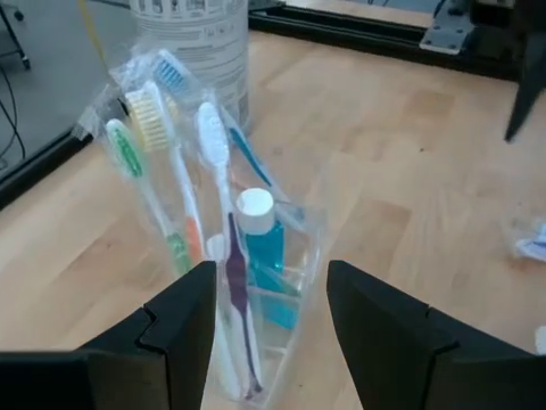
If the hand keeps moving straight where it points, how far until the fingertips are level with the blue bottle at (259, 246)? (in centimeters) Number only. 11.2
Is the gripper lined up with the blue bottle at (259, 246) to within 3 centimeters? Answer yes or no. no
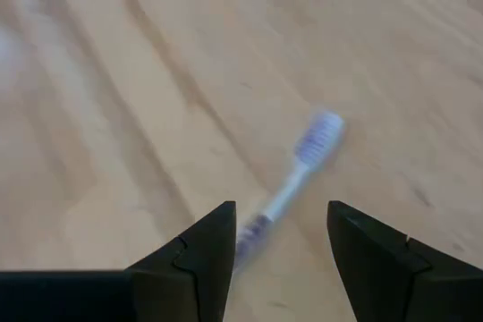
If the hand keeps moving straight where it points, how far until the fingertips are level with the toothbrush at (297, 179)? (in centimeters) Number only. 5.6
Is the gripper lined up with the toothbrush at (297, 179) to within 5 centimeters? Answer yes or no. yes
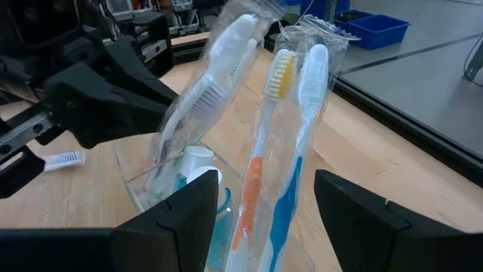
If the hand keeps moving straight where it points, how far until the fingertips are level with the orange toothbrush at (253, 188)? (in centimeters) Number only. 3.4
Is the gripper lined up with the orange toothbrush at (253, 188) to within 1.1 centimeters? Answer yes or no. no
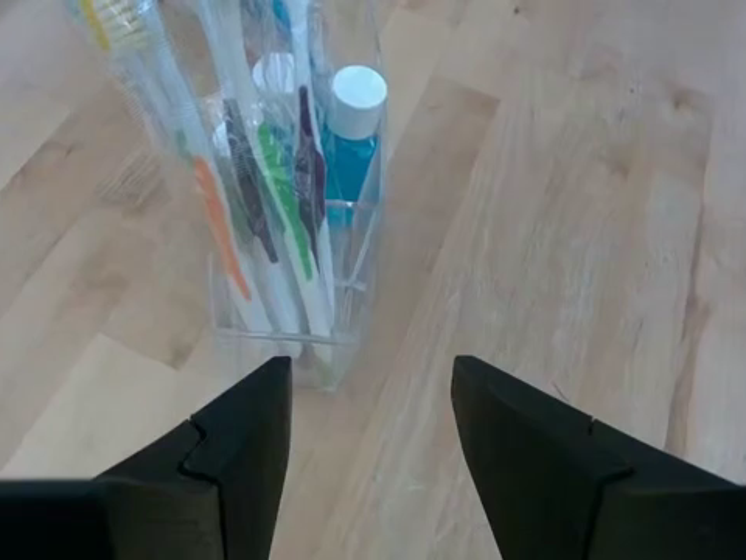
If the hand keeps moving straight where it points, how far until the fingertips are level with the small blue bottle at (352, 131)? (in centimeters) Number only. 12.0
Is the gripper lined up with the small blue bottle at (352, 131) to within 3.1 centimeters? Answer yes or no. no
